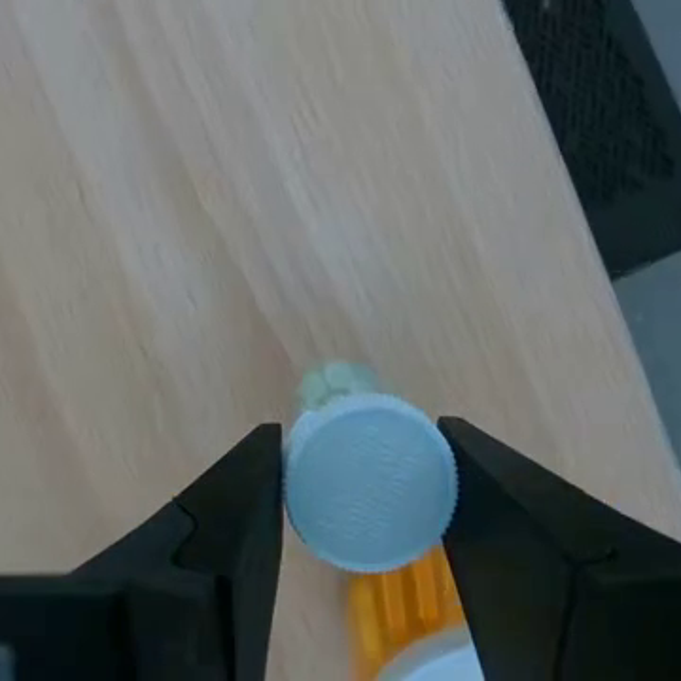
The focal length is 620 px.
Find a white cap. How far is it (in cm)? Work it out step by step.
Position in the image: (369, 462)
Opposite edges: (370, 394), (370, 572)
Span in the image = 572 − 394 = 178 px
Physical span ≈ 2.7 cm
Depth = focal length × physical span ÷ span in the image = 620 × 2.7 ÷ 178 = 9.4 cm
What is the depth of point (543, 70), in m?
0.586
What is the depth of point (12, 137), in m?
0.161
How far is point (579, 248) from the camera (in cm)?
16.2
